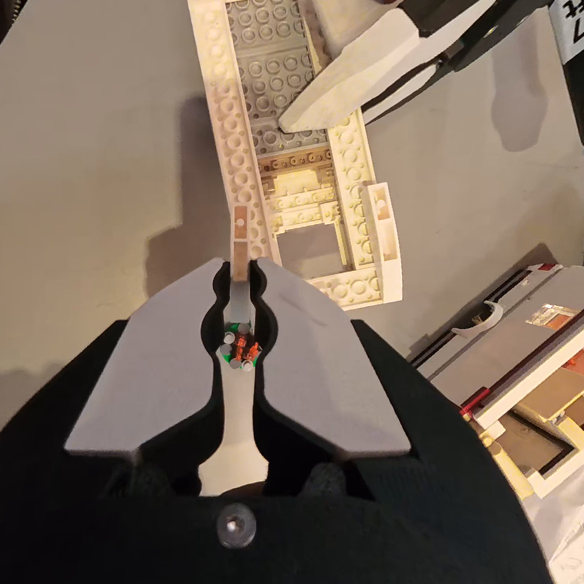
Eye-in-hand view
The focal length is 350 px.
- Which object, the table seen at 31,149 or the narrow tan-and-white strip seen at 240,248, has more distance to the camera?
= table
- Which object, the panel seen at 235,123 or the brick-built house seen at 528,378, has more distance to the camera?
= brick-built house
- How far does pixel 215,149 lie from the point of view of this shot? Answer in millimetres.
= 205
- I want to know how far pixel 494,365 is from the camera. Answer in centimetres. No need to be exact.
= 21
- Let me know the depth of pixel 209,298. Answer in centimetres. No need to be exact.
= 10
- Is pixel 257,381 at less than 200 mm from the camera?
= yes
